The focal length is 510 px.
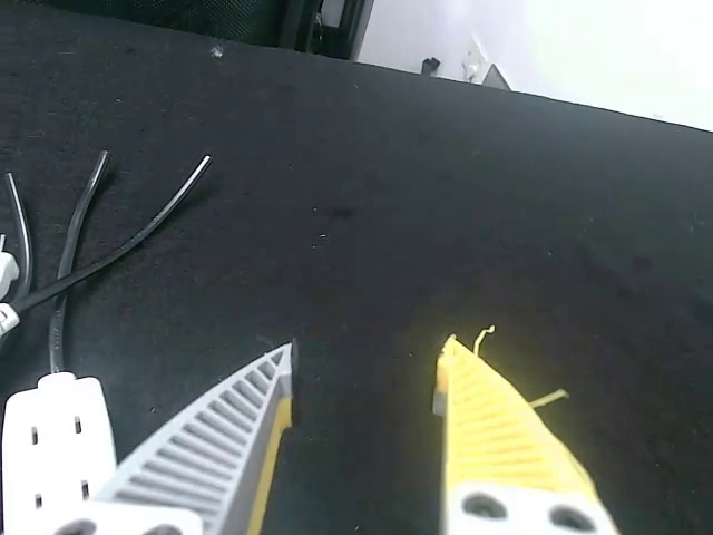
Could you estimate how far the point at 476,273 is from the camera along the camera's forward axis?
0.290m

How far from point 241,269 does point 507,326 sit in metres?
0.142

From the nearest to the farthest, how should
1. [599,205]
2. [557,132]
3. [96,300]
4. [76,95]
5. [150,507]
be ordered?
[150,507]
[96,300]
[76,95]
[599,205]
[557,132]

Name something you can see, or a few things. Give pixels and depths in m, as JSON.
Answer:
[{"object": "outlet strip", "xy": [50, 447], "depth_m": 0.164}]

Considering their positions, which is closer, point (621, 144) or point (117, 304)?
point (117, 304)

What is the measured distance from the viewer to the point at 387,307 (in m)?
0.258

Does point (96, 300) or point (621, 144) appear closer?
point (96, 300)

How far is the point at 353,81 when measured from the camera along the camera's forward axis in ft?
1.333

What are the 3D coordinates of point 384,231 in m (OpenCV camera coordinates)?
(0.024, -0.018, 0.295)

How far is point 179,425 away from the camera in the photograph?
0.091 metres

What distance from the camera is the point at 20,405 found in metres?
0.172

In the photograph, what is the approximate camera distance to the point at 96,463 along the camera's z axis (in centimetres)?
16.5

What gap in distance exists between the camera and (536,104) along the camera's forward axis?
45.4 cm

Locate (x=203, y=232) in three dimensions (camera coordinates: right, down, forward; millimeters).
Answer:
(-73, -15, 264)

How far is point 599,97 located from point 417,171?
631mm

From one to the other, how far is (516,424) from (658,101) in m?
0.800

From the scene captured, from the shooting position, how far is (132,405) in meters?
0.197

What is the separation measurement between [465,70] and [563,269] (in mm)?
964
